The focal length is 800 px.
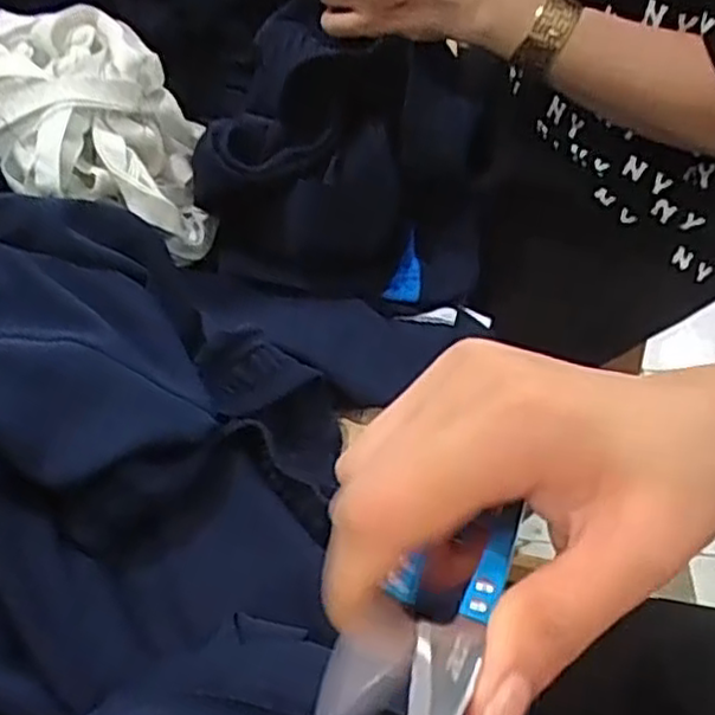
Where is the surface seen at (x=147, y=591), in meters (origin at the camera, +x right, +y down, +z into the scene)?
(-0.104, 0.116, 0.388)

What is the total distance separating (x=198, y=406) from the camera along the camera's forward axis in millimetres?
409

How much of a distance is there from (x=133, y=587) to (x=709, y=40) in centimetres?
46.2

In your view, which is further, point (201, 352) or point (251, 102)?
point (251, 102)

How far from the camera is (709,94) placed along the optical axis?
491 mm

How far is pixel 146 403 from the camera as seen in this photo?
0.393 metres

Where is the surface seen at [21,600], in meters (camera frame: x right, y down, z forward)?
(-0.154, 0.111, 0.357)

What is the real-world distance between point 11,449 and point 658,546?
294mm

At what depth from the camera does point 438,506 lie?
0.573 ft

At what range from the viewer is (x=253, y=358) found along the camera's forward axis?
0.458 meters

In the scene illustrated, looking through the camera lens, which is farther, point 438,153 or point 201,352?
point 438,153

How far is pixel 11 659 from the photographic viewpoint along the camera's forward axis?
34.3 cm

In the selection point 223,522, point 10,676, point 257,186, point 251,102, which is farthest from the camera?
point 251,102

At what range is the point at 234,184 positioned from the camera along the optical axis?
55.0 centimetres

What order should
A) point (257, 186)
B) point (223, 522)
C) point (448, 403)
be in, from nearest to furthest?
1. point (448, 403)
2. point (223, 522)
3. point (257, 186)

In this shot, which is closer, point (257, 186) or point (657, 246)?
point (257, 186)

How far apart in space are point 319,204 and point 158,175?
0.400ft

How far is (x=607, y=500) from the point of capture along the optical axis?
7.12 inches

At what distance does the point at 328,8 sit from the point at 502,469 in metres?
0.462

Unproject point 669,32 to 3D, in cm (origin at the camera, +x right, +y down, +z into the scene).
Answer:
(19.6, -20.5, 51.5)

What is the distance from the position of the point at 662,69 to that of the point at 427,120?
149mm

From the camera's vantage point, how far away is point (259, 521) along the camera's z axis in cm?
40.6

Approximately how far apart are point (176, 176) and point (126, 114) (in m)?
0.055
